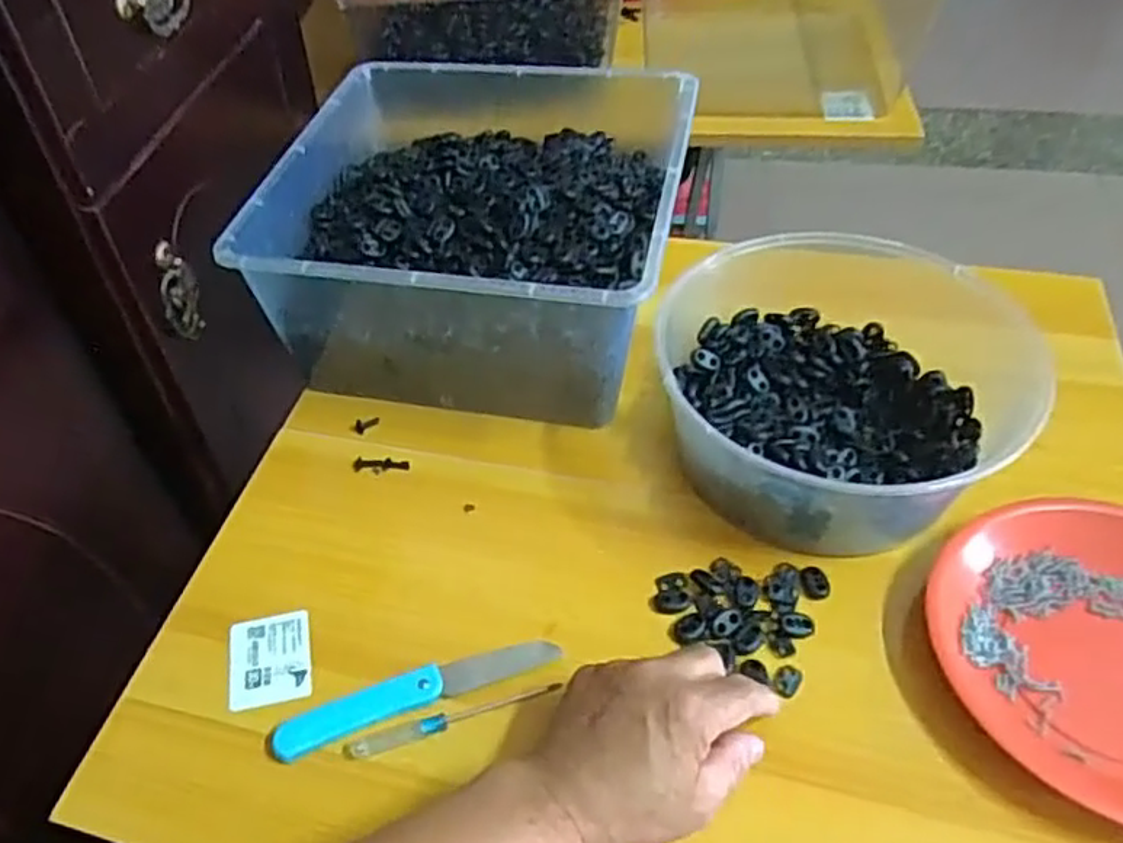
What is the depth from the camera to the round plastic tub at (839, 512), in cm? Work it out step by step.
Edges: (661, 384), (1057, 384)
True span parallel to the image plane: about 26.2 cm
Apparent span = 1057 - 661 = 396 px
Focal length: about 860 px
Distance from the camera = focal length * true span / apparent span = 860 * 26.2 / 396 = 56.9 cm
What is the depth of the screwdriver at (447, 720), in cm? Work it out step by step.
Edges: (343, 754), (561, 682)
True span parallel to the image plane: about 13.0 cm
Apparent span = sqrt((561 - 343)^2 + (754 - 682)^2) = 230 px
Distance from the camera = focal length * true span / apparent span = 860 * 13.0 / 230 = 48.6 cm
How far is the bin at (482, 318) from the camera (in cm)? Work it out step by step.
Edges: (214, 242), (666, 242)
True span parallel to the image plane: about 36.3 cm
Apparent span = 666 - 214 = 452 px
Distance from the camera = focal length * true span / apparent span = 860 * 36.3 / 452 = 69.1 cm
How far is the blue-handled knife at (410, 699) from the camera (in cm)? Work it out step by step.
Edges: (267, 747), (547, 641)
True span parallel to the image plane: about 17.4 cm
Apparent span = sqrt((547 - 267)^2 + (747 - 641)^2) = 299 px
Distance from the camera = focal length * true span / apparent span = 860 * 17.4 / 299 = 50.0 cm
